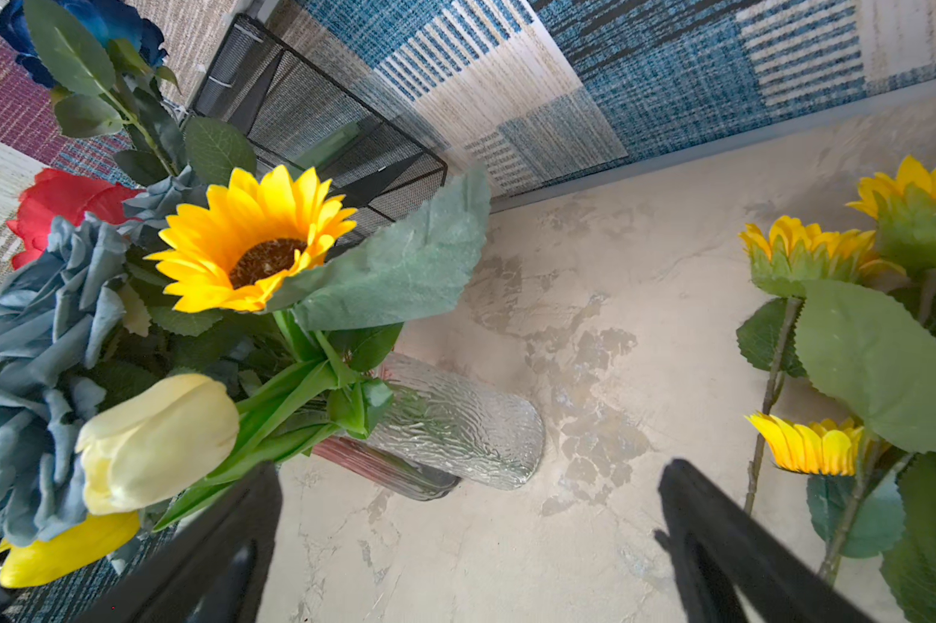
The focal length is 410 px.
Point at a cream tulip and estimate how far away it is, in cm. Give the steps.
Pixel: (158, 441)
Endpoints: (130, 399), (179, 491)
Size in pixels = sqrt((179 - 130)^2 + (491 - 399)^2) = 104 px
Actual size ≈ 3.3 cm
Depth = focal length * actual size / size in pixels = 410 * 3.3 / 104 = 13.0 cm
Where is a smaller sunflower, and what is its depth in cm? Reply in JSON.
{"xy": [266, 230], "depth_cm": 16.8}
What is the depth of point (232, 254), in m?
0.16
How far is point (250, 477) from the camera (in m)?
0.09
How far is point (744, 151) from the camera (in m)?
0.39
